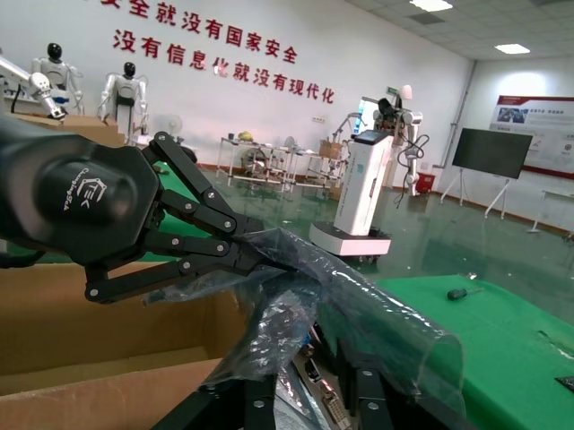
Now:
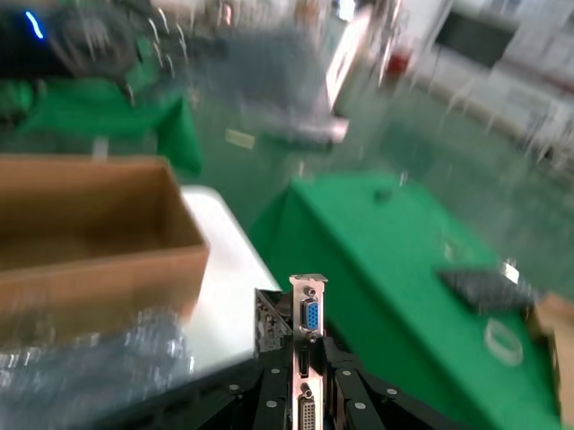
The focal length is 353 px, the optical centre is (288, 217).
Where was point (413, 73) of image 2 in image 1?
[441, 188]
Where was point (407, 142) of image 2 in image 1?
[453, 252]
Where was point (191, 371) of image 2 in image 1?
out of view
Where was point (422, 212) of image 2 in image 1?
[510, 310]
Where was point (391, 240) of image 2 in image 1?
[487, 344]
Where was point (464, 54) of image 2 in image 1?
[487, 165]
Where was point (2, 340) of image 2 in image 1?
out of view
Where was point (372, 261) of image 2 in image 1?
[473, 370]
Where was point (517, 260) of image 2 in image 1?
out of view
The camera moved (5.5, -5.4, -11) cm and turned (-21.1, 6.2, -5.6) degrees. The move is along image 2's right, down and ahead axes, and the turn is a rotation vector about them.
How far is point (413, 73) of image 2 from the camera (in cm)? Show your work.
Match in image 1: (441, 188)
Lens distortion: small
With the camera's turn undone = (441, 188) rotated by (21.1, -6.2, 5.6) degrees = (418, 66)
Shift in y = 66 − 73 = -7 px, too small to triangulate
Estimated depth ≈ 705.3 cm
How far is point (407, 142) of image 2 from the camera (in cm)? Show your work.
Match in image 1: (453, 252)
Lens distortion: small
With the camera's turn undone = (453, 252) rotated by (21.1, -6.2, 5.6) degrees = (414, 135)
Shift in x = 414 − 407 = 7 px, too small to triangulate
Estimated depth ≈ 454.3 cm
